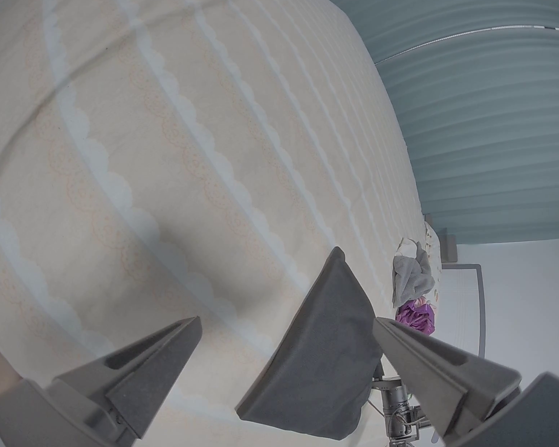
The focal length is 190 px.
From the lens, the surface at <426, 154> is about 116.6 centimeters away.
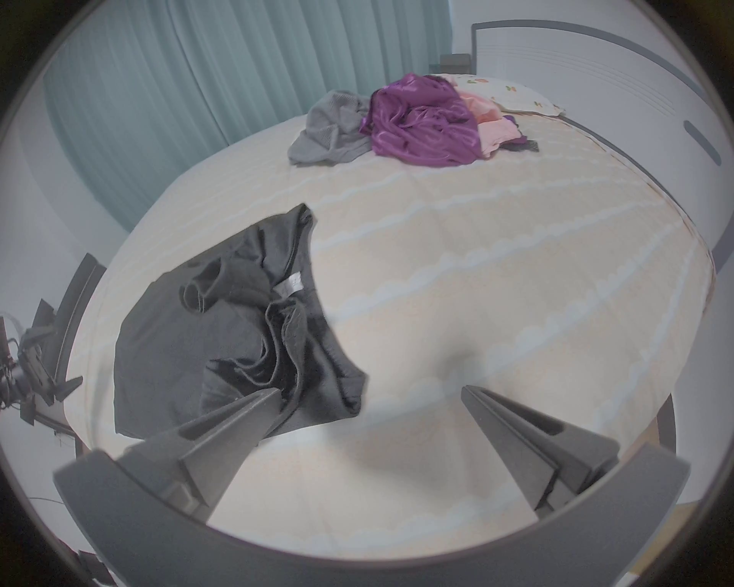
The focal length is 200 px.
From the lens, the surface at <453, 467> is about 8.2 centimeters away.
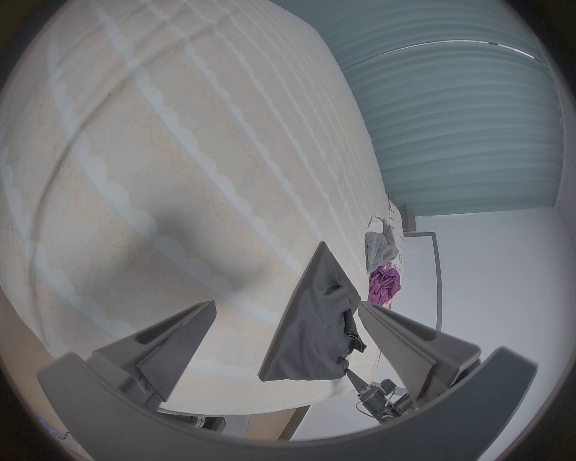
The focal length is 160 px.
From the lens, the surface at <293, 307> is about 19.7 centimeters away.
